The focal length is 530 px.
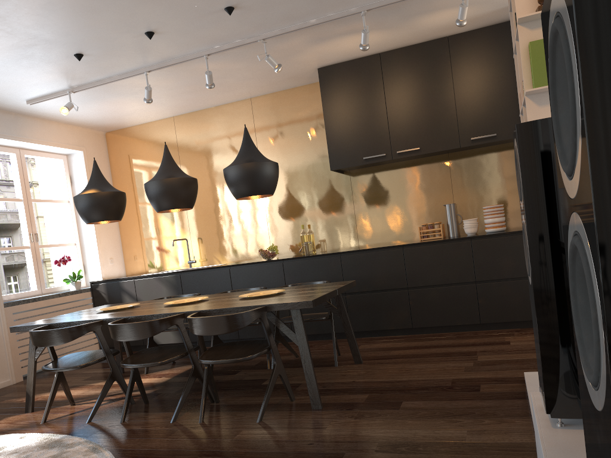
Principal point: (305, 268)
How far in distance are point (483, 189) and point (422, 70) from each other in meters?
1.35

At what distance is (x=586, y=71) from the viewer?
20.3 inches

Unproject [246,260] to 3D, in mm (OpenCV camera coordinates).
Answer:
(-715, -94, 6417)

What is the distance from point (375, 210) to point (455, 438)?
11.8 ft

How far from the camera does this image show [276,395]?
12.1 feet

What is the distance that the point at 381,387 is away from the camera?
11.7 ft

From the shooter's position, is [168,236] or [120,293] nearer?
[120,293]

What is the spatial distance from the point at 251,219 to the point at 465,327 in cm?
280

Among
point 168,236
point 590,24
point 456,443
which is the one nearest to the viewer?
point 590,24

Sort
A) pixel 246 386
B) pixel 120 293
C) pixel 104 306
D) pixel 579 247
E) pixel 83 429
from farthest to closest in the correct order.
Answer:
pixel 120 293, pixel 104 306, pixel 246 386, pixel 83 429, pixel 579 247

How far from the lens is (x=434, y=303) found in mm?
5018

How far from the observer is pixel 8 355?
206 inches

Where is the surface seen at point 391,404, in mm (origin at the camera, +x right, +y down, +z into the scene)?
(518, 819, 3190)

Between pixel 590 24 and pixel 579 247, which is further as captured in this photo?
pixel 579 247

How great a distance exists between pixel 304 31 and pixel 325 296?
2.38m

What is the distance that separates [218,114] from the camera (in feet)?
20.9

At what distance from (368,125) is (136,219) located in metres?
3.35

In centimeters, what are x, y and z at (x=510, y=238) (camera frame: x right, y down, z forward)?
(184, -27, 473)

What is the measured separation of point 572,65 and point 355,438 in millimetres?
2427

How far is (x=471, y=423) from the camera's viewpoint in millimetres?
2721

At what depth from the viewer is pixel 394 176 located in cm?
572

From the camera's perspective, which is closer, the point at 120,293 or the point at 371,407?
the point at 371,407

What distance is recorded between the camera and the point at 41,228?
56012mm
